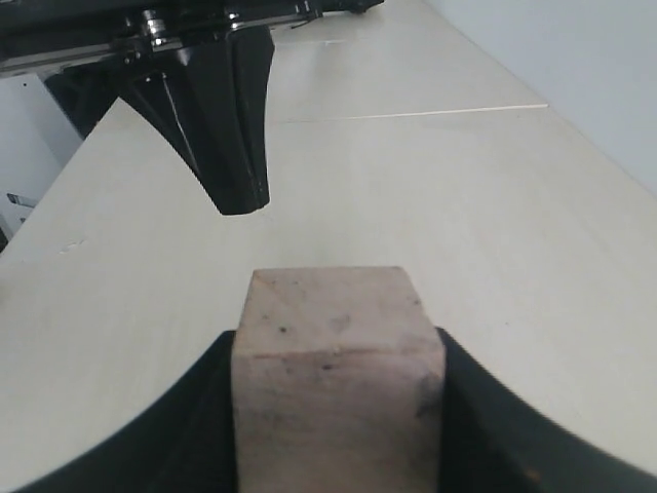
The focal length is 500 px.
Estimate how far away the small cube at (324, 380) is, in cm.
9.0
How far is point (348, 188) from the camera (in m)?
0.602
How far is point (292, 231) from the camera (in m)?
0.534
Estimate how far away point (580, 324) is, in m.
0.411
